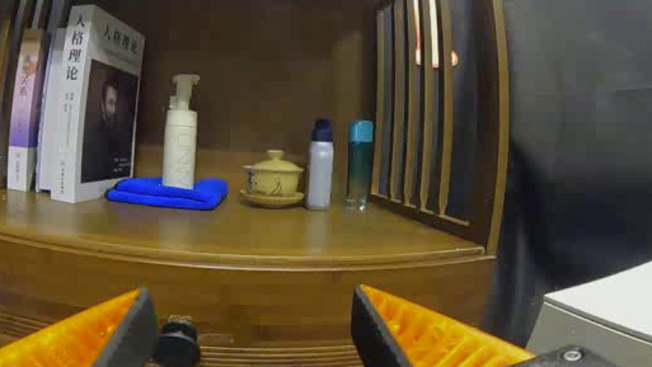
1. Need depth of the white pump bottle at (181,133) from the camera.
(1) 980 mm
(2) 517 mm
(3) 144 mm
(4) 273 mm
2
2. Depth reading at the lidded teacup at (273,178)?
(1) 529 mm
(2) 1303 mm
(3) 338 mm
(4) 831 mm
1
3. For this image, determine the depth of the countertop at (317,231).
(1) 421 mm
(2) 277 mm
(3) 637 mm
(4) 183 mm
1
4. For this image, determine the depth of the spot at pixel (333,285).
(1) 190 mm
(2) 316 mm
2
5. please estimate depth for the folded blue cloth at (167,193)
(1) 475 mm
(2) 102 mm
(3) 170 mm
(4) 284 mm
1
6. Does the dark round drawer knob at (177,343) appear closer to the camera than the spot at pixel (359,15) in this picture?
(1) Yes
(2) No
1
7. What's the distance from my viewpoint to the spot at pixel (441,161)?
(1) 285 mm
(2) 448 mm
(3) 702 mm
(4) 182 mm
2
